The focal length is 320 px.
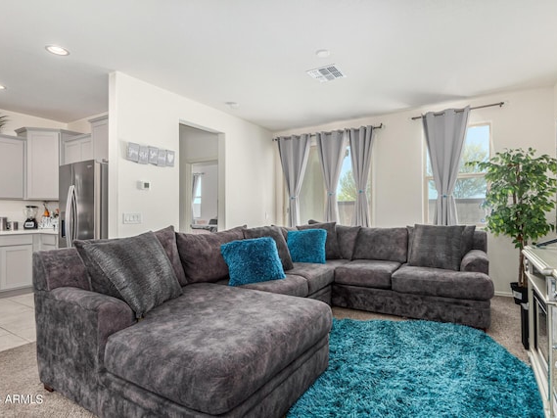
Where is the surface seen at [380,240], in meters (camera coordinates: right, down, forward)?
(1.28, 0.39, 4.03)

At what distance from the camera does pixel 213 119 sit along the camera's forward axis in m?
4.73

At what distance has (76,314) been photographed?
5.52 ft

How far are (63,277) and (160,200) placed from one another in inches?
81.5

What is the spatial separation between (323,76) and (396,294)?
7.97 ft

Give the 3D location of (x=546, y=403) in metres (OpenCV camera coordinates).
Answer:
(1.36, 0.99, 1.61)

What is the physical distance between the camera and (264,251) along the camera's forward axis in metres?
2.88

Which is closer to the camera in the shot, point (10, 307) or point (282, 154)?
point (10, 307)

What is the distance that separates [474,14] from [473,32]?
0.93ft

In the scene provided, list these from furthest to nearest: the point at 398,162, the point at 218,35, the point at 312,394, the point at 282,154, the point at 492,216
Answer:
the point at 282,154
the point at 398,162
the point at 492,216
the point at 218,35
the point at 312,394

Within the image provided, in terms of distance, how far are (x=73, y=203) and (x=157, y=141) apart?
45.9 inches

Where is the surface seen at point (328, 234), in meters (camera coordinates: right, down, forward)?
(0.65, 0.33, 4.21)

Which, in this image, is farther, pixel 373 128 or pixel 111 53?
pixel 373 128

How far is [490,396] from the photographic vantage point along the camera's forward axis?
5.80ft

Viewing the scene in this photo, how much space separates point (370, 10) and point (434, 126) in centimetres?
250

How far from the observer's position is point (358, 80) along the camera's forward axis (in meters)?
3.67

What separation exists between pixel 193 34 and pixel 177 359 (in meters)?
2.52

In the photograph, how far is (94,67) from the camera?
11.0ft

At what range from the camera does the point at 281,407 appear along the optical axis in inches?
63.0

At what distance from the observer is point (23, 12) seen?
8.08 feet

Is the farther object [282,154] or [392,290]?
[282,154]

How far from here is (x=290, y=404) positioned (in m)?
1.68

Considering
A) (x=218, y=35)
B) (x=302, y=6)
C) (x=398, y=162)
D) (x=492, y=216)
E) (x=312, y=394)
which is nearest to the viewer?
(x=312, y=394)
